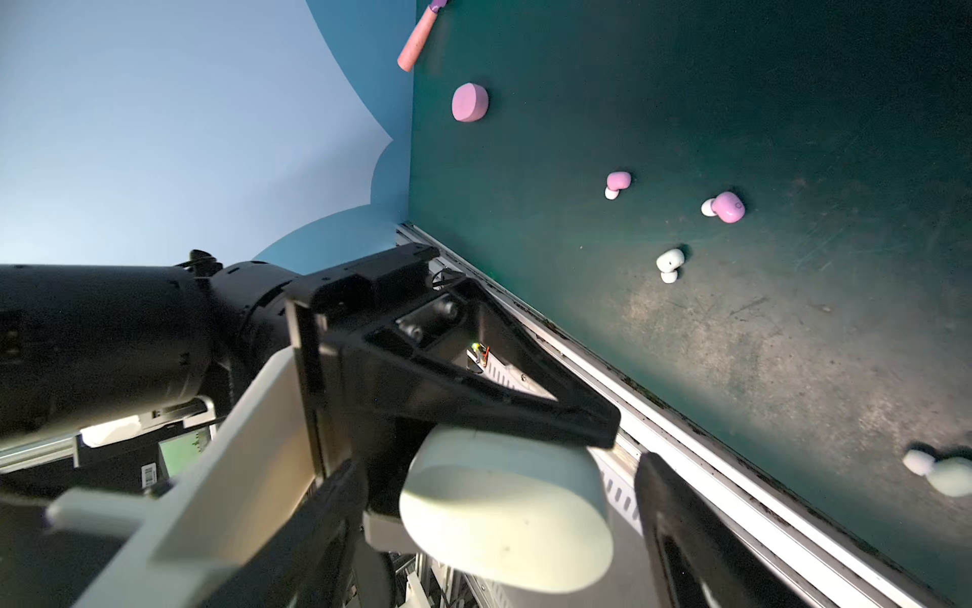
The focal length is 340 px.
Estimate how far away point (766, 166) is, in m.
0.235
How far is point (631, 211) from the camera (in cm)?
31.8
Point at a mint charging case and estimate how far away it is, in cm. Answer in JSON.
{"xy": [505, 516], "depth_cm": 9.1}
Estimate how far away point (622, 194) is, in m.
0.322
